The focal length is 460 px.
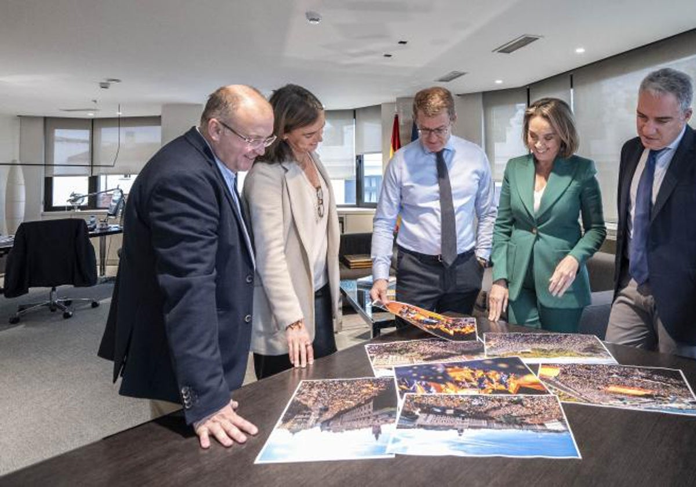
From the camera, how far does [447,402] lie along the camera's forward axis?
89 cm

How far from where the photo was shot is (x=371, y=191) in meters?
7.98

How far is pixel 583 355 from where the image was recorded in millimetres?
1158

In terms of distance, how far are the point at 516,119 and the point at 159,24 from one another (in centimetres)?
481

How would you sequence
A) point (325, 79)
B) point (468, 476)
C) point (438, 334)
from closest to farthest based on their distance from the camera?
point (468, 476), point (438, 334), point (325, 79)

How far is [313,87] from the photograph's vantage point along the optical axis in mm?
6211

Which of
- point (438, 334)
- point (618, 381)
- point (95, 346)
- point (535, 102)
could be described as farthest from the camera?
point (95, 346)

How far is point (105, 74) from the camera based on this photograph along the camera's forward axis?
5531mm

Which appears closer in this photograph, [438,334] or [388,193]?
[438,334]

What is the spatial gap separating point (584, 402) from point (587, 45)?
15.4 feet

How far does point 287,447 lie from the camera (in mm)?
745

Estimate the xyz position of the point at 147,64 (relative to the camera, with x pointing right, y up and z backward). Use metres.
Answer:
(-2.23, 1.99, -5.12)

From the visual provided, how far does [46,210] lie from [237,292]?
8951 millimetres

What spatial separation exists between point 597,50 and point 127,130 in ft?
24.8

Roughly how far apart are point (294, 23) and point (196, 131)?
10.8 ft

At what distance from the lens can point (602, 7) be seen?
358 centimetres

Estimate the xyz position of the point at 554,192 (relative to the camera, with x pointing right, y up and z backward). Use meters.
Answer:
(0.70, 0.17, -1.57)

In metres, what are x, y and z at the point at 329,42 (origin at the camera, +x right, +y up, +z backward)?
(-0.18, 1.92, -4.41)

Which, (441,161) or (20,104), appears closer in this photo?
(441,161)

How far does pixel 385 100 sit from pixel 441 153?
5682 millimetres

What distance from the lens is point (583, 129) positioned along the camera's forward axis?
551 cm

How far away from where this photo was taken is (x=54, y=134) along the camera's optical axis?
841 cm

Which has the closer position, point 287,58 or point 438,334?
point 438,334
